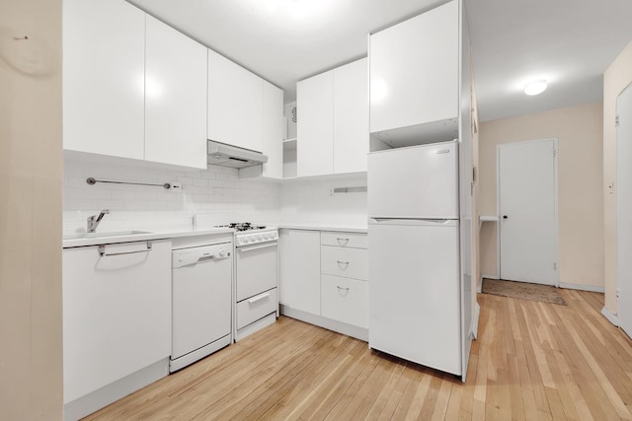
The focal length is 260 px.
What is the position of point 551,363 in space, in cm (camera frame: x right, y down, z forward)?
(169, 110, 184)

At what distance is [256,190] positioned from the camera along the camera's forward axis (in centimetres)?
308

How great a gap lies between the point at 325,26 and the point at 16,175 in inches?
83.2

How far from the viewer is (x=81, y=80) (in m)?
1.50

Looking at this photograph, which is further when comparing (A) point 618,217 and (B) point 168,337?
(A) point 618,217

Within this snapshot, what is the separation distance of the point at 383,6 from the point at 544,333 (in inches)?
118

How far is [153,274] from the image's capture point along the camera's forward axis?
163 centimetres

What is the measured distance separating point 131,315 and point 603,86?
486 cm

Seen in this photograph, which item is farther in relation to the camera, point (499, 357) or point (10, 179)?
point (499, 357)

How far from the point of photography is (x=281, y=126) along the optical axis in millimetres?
2949

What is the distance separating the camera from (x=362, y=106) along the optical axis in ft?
7.66

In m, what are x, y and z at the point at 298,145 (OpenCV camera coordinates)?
(-0.18, -0.70, 2.73)

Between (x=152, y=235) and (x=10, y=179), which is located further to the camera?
(x=152, y=235)

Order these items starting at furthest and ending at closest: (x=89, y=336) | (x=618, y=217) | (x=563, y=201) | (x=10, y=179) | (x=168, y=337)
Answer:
(x=563, y=201), (x=618, y=217), (x=168, y=337), (x=89, y=336), (x=10, y=179)

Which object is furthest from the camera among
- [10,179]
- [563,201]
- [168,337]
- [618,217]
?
[563,201]

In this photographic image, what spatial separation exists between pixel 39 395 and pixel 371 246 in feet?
5.70

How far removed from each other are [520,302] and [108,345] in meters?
3.98

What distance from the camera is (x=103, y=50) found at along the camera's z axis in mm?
1584

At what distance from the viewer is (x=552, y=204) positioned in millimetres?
3648

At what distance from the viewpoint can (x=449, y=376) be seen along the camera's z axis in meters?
1.70

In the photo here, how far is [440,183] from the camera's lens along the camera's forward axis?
65.1 inches

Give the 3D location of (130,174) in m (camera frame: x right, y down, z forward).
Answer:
(-1.46, -0.29, 2.02)

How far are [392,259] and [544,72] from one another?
2759mm
